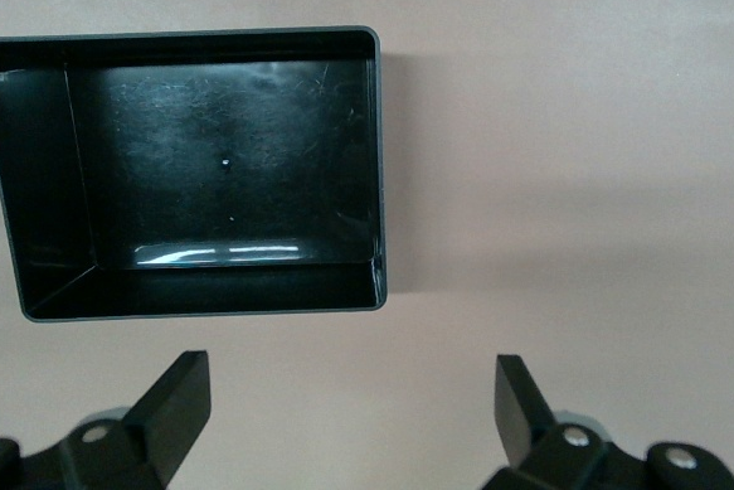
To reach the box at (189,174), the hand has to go left.
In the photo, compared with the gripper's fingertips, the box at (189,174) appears higher.
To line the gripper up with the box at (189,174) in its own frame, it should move 0.20 meters left and 0.04 meters up.
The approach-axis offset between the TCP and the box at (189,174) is 0.35 meters.
